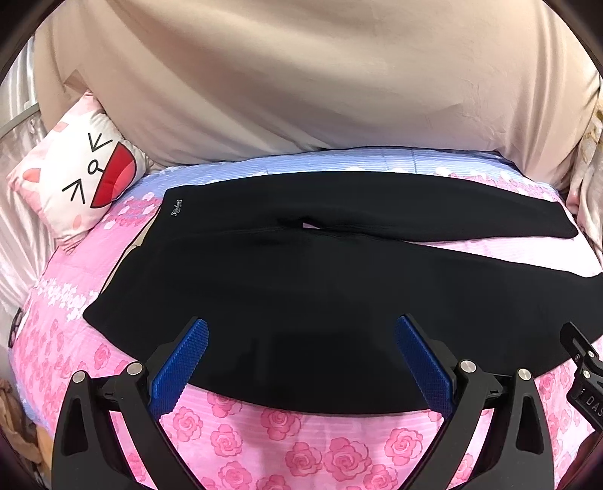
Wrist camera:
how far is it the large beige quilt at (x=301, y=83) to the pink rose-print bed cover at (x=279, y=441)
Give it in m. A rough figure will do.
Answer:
0.46 metres
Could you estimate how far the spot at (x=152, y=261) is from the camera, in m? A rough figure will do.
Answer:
0.26 metres
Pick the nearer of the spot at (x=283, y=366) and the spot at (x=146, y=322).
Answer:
the spot at (x=283, y=366)
